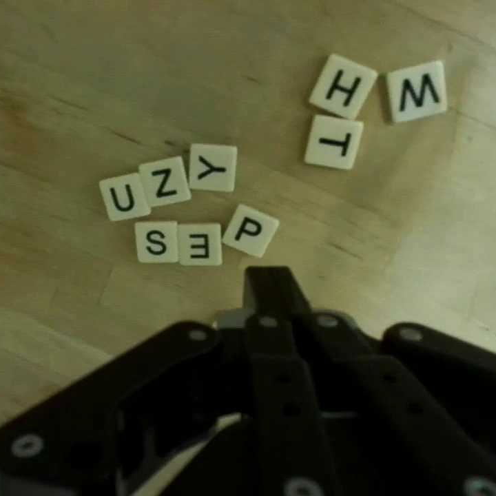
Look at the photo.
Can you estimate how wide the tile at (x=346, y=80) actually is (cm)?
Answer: 1.9 cm
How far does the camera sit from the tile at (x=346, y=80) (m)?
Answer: 0.187 m
